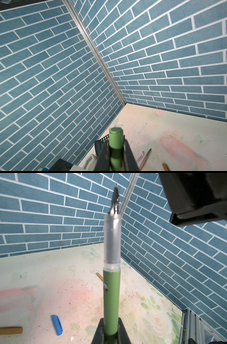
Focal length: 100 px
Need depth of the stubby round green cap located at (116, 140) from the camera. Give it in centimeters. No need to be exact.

8 cm

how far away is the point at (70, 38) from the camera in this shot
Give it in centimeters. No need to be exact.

63 cm

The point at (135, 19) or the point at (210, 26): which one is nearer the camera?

the point at (210, 26)

